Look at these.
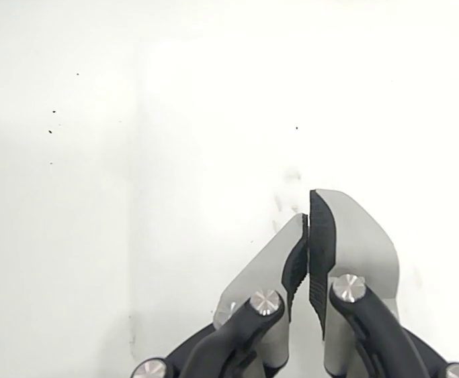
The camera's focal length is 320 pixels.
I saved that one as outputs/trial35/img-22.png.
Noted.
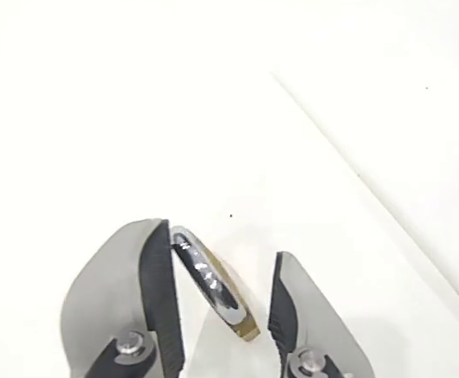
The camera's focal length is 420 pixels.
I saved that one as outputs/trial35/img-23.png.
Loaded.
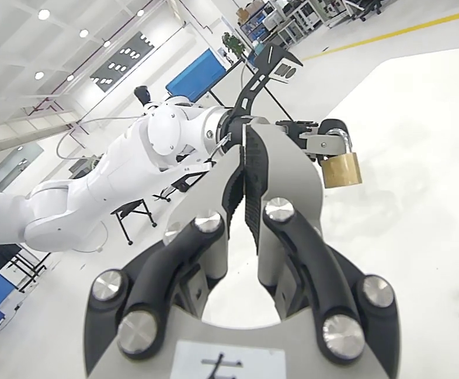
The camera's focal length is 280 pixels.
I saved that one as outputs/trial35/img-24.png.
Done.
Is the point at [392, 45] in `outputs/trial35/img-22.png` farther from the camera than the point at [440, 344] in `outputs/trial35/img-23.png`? yes
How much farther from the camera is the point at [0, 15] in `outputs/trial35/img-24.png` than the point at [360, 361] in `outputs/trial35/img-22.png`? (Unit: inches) 117.2 inches
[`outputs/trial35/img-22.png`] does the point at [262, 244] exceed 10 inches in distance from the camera no
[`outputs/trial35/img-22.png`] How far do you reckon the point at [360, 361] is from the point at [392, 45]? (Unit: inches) 7.6 inches
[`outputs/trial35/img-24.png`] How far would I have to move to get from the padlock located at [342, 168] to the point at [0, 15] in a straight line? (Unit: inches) 181.4 inches
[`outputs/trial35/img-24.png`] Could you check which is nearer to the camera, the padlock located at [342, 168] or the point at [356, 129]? the padlock located at [342, 168]
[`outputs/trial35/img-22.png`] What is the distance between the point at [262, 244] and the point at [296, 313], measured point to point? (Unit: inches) 1.3 inches
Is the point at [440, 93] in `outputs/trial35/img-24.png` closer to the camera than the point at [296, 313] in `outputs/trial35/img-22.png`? no
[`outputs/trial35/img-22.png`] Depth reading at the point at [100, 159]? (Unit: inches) 6.7 inches
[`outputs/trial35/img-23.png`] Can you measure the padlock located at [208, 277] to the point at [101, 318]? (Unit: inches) 1.5 inches
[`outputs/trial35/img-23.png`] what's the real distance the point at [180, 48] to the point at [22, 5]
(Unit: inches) 4.0 inches
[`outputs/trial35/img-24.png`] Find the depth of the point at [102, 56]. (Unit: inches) 213.1 inches
